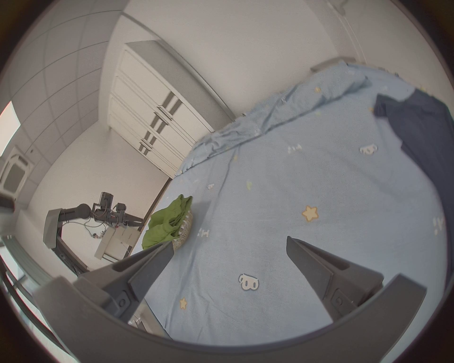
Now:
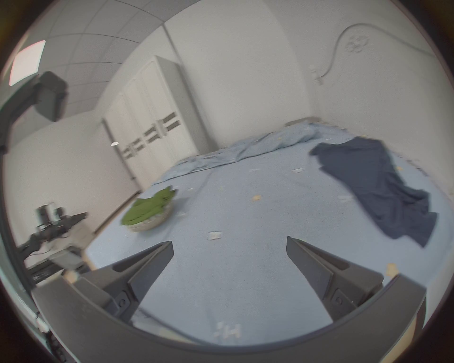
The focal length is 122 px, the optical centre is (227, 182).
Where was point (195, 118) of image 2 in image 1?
[198, 90]
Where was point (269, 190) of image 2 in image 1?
[330, 195]
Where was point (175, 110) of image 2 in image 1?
[171, 89]
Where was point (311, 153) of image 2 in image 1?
[376, 113]
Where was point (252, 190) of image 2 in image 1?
[300, 194]
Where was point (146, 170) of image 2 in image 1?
[167, 160]
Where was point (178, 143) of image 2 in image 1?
[188, 123]
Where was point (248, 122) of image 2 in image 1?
[263, 75]
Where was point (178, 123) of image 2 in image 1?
[180, 101]
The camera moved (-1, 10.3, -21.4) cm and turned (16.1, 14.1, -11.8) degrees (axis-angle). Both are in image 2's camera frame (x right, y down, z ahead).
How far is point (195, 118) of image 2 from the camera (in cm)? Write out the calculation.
Match in image 1: (198, 90)
Lens distortion: too large to triangulate
Depth by eye ≈ 165.3 cm
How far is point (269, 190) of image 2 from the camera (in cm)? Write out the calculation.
Match in image 1: (330, 195)
Lens distortion: too large to triangulate
Depth by eye ≈ 45.7 cm
